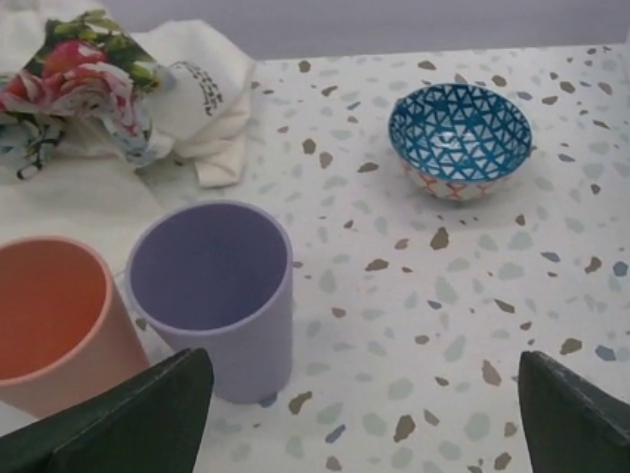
Question: If something is placed just right of the purple cup at (210,271) in the picture, is it on the side of the purple cup at (210,271) that faces the orange cup at (28,325)?
Answer: no

Question: Suppose this photo were printed on window glass so it reads correctly from indoors. Seen from indoors, is the orange cup at (28,325) to the right or left of the purple cup at (210,271)?
Answer: left

Question: Starting at the middle of the photo, does the path to the small bowl at (460,138) head away from or towards the right border?
Answer: towards

